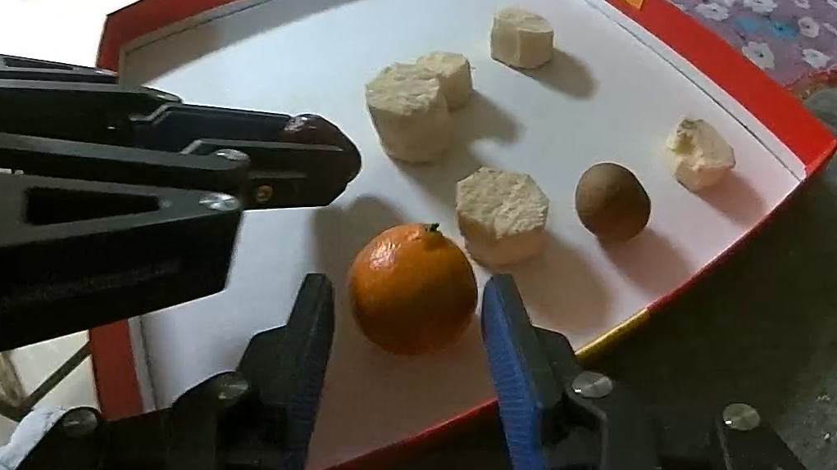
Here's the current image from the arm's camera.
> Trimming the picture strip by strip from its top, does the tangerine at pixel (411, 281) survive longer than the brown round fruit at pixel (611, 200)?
yes
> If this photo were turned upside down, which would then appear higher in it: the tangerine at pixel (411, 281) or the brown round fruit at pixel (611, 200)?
the tangerine
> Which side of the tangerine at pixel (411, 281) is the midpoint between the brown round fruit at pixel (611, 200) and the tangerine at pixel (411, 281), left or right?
right
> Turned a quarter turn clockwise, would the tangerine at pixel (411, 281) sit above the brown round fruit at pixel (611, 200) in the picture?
yes
